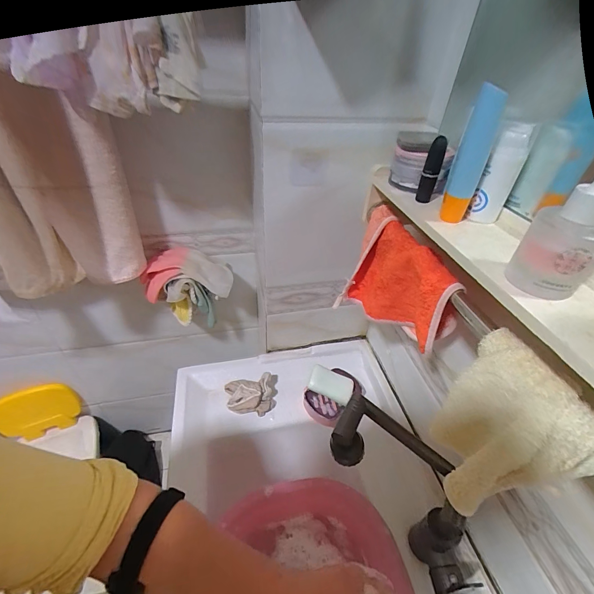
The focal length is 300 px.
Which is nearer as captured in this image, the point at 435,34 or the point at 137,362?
the point at 435,34

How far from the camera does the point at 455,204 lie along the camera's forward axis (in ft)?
1.14

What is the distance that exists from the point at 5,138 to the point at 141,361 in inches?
30.15

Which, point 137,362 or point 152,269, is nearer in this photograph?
point 152,269

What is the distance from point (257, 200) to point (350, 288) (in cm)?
42.5

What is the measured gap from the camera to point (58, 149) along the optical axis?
52.5 centimetres

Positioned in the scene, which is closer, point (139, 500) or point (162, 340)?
point (139, 500)

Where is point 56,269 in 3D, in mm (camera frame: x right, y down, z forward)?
(-459, -53, 582)

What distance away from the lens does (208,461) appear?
62.4 cm

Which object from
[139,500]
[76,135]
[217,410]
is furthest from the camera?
[217,410]

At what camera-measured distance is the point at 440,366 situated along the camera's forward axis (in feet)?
1.69

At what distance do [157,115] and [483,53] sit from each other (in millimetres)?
474

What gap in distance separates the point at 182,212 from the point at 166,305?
304mm

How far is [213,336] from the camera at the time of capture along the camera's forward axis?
1.06 meters

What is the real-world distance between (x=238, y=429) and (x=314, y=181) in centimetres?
52.5

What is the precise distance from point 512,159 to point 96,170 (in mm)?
631

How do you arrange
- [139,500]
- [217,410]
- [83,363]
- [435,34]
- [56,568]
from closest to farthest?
[56,568] < [139,500] < [435,34] < [217,410] < [83,363]

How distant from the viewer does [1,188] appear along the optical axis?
486 millimetres

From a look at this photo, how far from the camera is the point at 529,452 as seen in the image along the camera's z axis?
0.25m

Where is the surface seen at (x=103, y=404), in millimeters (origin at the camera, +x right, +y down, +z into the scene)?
(-731, 405, 1148)

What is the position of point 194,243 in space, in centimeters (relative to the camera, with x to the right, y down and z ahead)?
(-27.5, -14.5, 81.5)

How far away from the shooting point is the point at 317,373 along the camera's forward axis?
0.70 m

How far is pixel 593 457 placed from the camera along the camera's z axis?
0.21 metres
